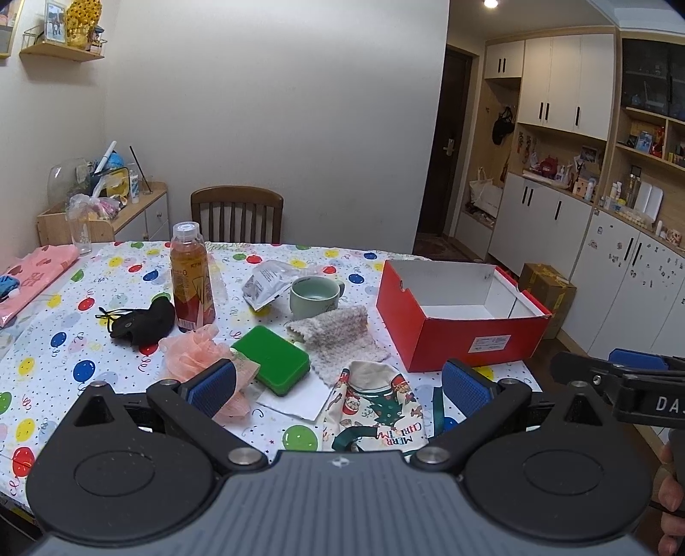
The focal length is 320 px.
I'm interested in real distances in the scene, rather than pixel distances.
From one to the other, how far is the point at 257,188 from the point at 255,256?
68.1cm

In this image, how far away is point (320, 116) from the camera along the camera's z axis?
1328 millimetres

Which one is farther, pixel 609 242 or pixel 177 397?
pixel 609 242

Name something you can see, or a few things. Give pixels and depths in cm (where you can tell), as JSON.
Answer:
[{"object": "mug", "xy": [315, 295]}, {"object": "peach mesh puff", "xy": [195, 357]}, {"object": "drink bottle", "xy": [193, 278], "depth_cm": 48.4}, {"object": "knitted cloth", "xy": [338, 338], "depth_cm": 51.6}, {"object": "green sponge", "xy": [274, 357], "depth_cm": 44.7}, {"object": "counter", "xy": [52, 342]}]

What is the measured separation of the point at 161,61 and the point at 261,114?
22.82 inches

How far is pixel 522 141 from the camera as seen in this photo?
7.635 ft

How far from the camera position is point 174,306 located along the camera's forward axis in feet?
1.78

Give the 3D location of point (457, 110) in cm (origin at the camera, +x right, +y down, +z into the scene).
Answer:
(125.1, -185.1, 289.0)

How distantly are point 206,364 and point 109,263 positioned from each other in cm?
58.6

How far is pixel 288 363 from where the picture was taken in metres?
0.44

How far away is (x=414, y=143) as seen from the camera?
146.9 centimetres

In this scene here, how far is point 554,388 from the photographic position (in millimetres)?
1469

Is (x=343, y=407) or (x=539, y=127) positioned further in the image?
(x=539, y=127)

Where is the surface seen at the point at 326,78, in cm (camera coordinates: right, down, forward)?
(-6.3, -93.6, 124.1)

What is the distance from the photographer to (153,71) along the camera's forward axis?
3.405ft

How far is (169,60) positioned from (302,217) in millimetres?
1045

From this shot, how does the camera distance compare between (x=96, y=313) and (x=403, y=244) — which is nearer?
(x=96, y=313)

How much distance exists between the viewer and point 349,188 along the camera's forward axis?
60.03 inches
